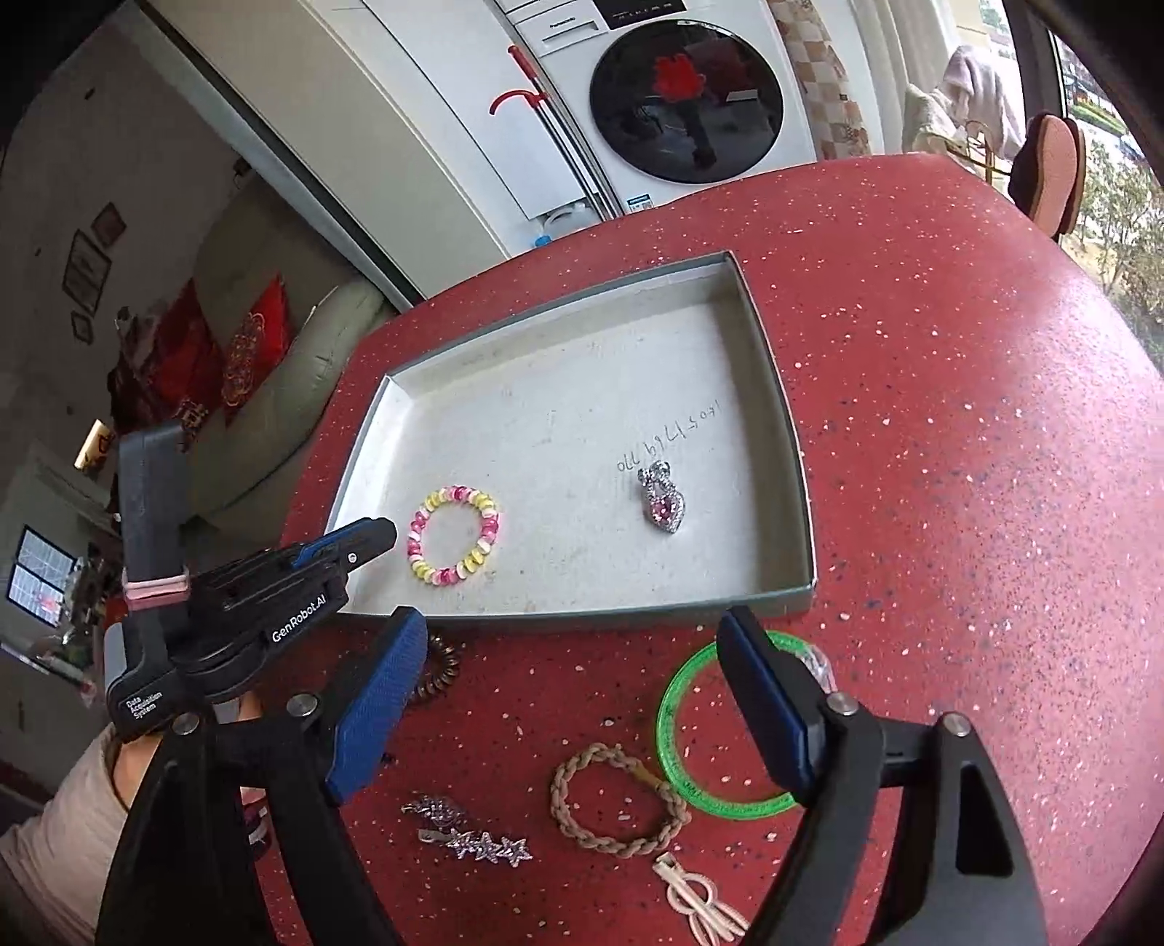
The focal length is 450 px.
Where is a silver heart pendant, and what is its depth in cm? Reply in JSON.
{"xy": [664, 502], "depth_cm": 20.3}
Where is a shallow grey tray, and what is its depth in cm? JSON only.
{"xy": [789, 465], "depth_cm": 17.2}
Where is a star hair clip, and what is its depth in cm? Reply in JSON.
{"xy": [473, 836], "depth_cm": 16.7}
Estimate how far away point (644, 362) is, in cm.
26.4
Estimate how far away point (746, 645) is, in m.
0.092
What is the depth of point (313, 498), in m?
0.395
